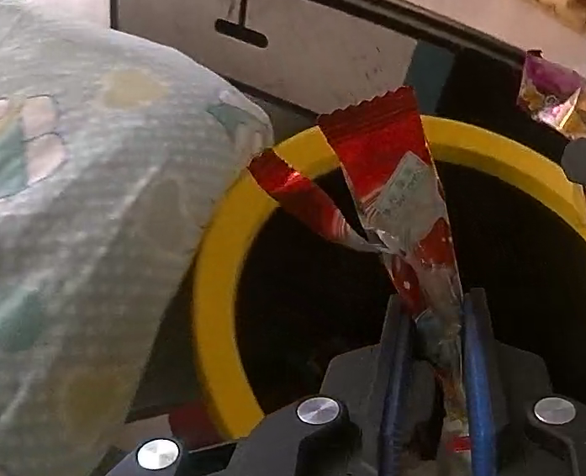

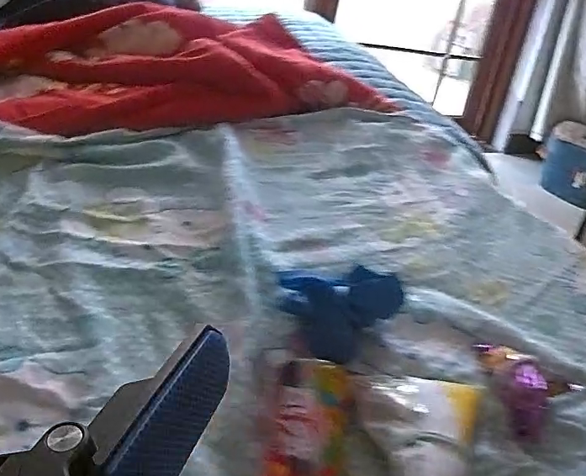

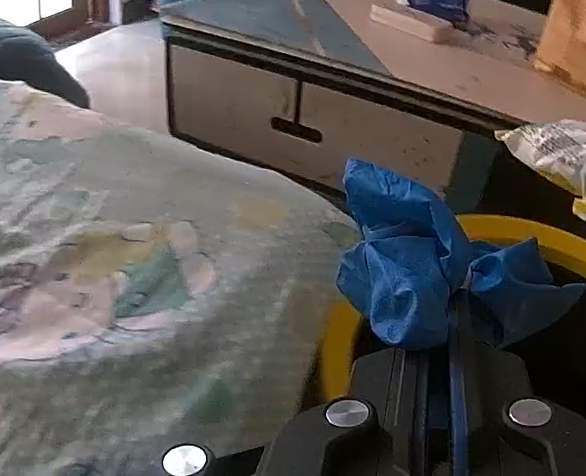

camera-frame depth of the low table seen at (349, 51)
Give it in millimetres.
830 mm
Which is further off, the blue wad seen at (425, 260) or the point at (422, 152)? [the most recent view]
The point at (422, 152)
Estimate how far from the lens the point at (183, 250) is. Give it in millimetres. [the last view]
272 mm
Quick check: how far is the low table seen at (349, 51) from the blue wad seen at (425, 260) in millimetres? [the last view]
783 mm
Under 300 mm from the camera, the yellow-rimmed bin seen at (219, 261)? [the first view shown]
Yep
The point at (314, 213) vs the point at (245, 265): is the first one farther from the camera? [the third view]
Yep
